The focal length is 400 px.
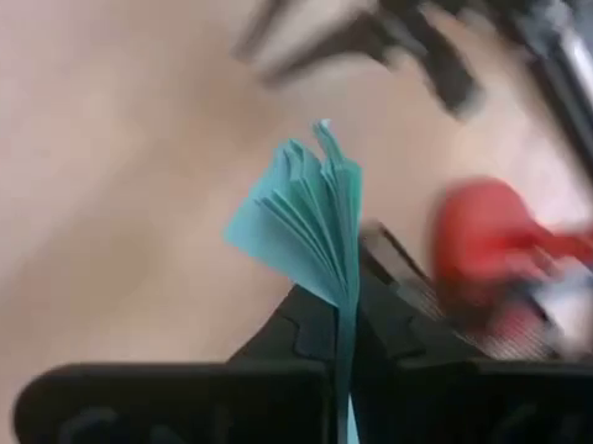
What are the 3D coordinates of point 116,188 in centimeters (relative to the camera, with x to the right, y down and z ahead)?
(-9.0, -1.7, 19.7)

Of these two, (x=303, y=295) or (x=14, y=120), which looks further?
(x=14, y=120)

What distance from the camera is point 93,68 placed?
0.646 feet

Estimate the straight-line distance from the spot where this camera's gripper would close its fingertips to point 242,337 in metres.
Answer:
0.133

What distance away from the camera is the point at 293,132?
266mm

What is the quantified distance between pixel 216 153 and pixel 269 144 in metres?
0.038

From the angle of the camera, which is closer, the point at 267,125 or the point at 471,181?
the point at 267,125

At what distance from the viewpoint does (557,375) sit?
3.5 centimetres

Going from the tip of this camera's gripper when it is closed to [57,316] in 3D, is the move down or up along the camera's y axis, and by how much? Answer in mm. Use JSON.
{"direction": "down", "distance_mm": 24}

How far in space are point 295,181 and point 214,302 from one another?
141mm

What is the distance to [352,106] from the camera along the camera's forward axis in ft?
0.992

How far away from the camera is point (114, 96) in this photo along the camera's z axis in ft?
0.662

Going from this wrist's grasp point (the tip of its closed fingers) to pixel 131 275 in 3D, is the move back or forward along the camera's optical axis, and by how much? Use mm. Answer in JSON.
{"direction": "forward", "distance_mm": 87}

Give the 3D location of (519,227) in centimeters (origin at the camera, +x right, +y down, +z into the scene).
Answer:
(19.7, 0.5, 35.9)

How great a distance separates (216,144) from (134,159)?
0.049 m

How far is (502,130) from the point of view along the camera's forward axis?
16.92 inches

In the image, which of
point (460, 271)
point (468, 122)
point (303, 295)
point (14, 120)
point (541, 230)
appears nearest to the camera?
point (303, 295)

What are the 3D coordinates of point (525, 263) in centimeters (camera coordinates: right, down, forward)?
(19.7, 3.6, 34.8)

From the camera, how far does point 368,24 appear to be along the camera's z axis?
205 millimetres

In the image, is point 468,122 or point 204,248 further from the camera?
point 468,122

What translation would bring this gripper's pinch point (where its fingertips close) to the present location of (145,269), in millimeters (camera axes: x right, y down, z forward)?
(-84, 6, 91)

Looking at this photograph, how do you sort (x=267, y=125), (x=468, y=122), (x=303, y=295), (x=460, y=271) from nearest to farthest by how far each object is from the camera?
(x=303, y=295)
(x=267, y=125)
(x=460, y=271)
(x=468, y=122)

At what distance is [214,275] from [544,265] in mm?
277

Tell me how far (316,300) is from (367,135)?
9.70 inches

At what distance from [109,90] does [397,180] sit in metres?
0.216

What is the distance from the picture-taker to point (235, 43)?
24.8cm

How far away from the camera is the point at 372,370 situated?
0.064 metres
